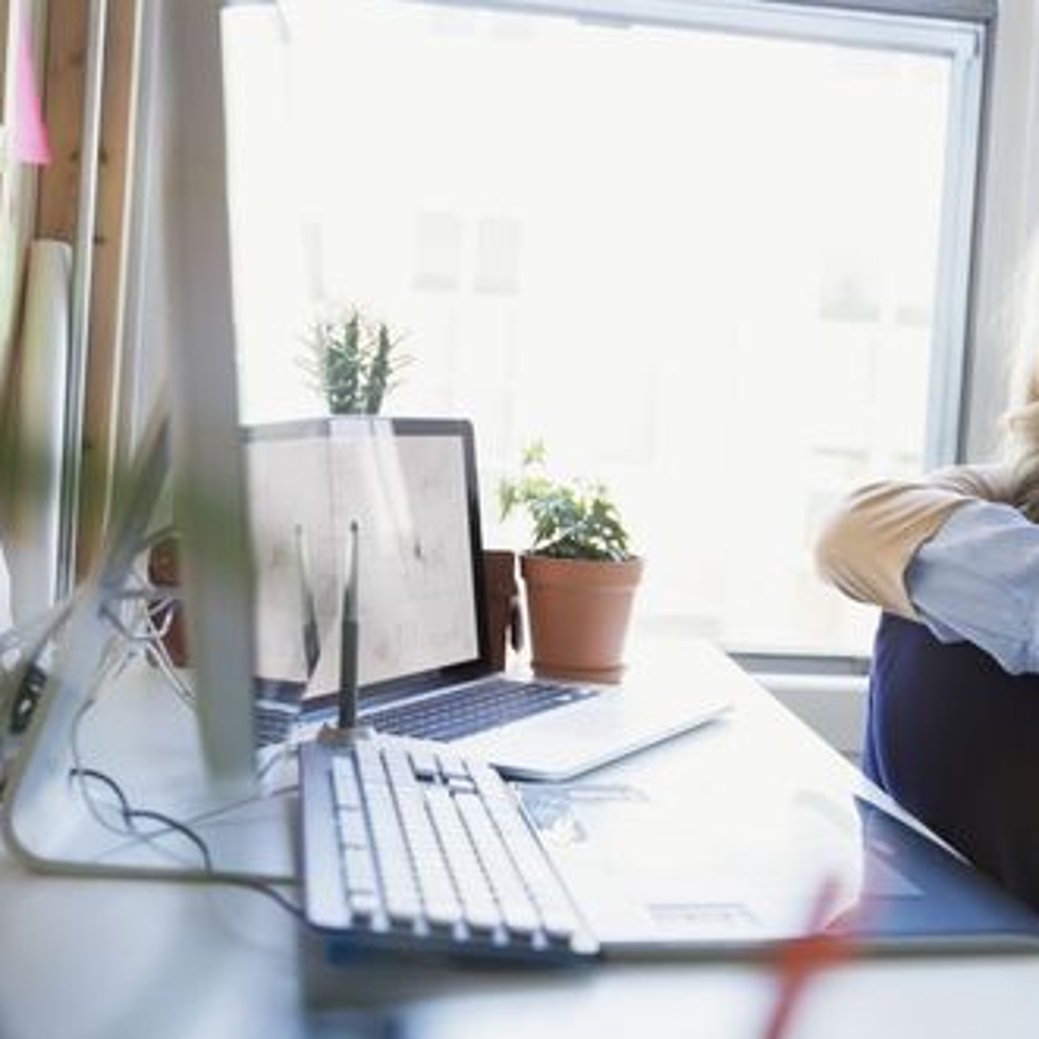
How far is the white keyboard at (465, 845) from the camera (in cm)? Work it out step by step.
Endpoints: (304, 915), (586, 917)
Physical span ≈ 14.0 cm
Apparent span = √((586 - 304)² + (917 - 915)²) = 282 px
Focal length ≈ 1690 px
Depth = focal length × physical span / apparent span = 1690 × 14.0 / 282 = 83.9 cm
